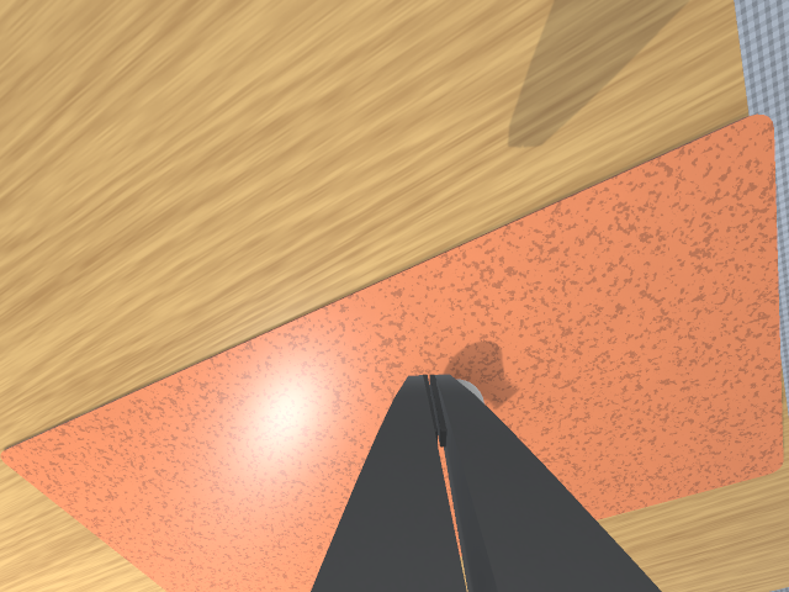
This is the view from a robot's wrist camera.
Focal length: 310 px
the point at (79, 508) side relative to gripper (left/right) = left
distance from fingertips to the point at (546, 380) = 11.3 centimetres
the point at (417, 70) position wrt fingertips = 0.1 centimetres to the left; 10.6 centimetres up; 6.6 centimetres forward
the point at (79, 508) vertical displacement from gripper boresight, wrist camera = 16.5 centimetres down
the point at (79, 508) axial distance ahead of gripper = 7.7 centimetres
